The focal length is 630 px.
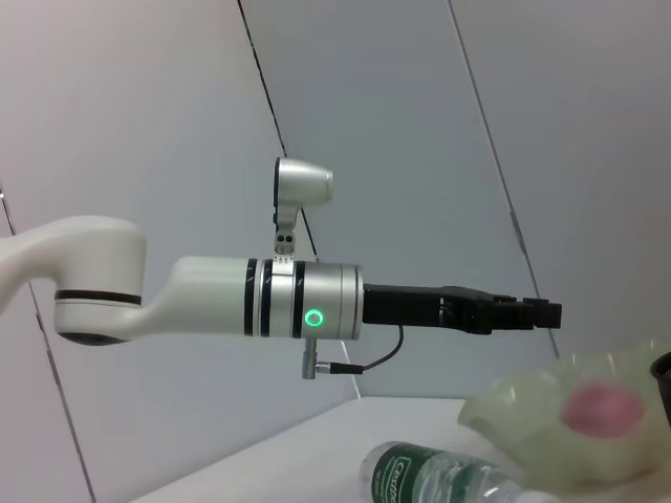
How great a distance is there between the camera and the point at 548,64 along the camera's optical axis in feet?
1.95

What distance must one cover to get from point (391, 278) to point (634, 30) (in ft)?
1.43

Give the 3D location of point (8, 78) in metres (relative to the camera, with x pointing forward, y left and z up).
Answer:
(0.821, 0.428, 0.225)

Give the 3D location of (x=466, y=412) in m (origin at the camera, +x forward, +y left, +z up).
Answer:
(0.536, -0.104, -0.134)

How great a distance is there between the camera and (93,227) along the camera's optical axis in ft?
1.47

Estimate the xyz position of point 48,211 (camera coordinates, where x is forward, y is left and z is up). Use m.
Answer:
(0.821, 0.377, 0.054)

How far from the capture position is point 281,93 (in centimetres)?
97.0

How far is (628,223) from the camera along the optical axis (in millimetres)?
569

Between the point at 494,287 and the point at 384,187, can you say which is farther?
the point at 384,187

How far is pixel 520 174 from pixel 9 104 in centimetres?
63.8

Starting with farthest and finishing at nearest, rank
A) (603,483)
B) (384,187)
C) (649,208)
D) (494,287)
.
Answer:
(384,187)
(494,287)
(649,208)
(603,483)

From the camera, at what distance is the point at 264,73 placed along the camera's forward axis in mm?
995

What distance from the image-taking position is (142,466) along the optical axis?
32.44 inches

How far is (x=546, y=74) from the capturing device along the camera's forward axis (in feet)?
1.96

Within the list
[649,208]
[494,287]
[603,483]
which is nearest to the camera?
[603,483]

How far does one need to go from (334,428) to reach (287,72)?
0.51 m

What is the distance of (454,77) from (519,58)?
0.09 meters

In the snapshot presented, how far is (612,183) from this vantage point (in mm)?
572

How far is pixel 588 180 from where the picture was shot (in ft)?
1.94

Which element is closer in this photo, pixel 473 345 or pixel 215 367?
pixel 473 345

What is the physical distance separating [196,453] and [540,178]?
0.57 meters

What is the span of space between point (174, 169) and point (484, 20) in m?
0.48

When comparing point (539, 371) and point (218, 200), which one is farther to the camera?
point (218, 200)
